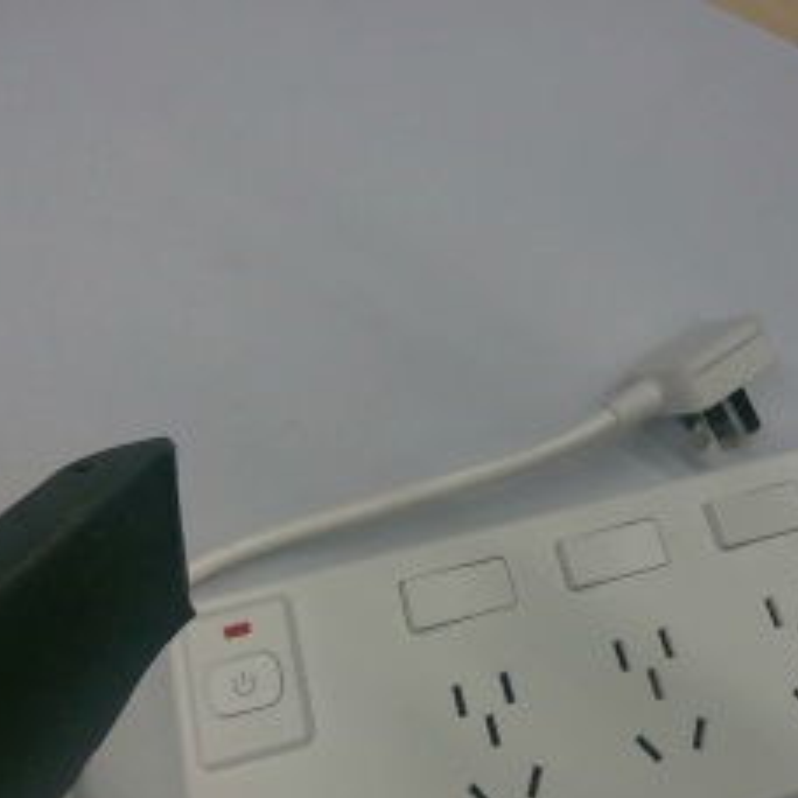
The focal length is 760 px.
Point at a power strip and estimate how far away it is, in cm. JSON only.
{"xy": [624, 666], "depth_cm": 19.8}
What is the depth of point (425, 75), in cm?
30.3
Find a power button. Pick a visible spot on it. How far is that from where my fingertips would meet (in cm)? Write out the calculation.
Where the fingertips would meet: at (521, 463), depth ≈ 11.2 cm
Power button: at (243, 680), depth ≈ 19.1 cm
Forward = object depth − fingertip depth = 19.1 − 11.2 = 7.9 cm
Right of the fingertips ≈ -6.4 cm
Down from the fingertips ≈ 6.0 cm
Straight-line distance = √(forward² + right² + down²) = √(7.9² + (-6.4)² + 6.0²) = 11.8 cm
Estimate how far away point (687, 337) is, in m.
0.247
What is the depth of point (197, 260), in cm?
26.8
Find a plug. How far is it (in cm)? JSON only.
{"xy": [701, 369], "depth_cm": 21.8}
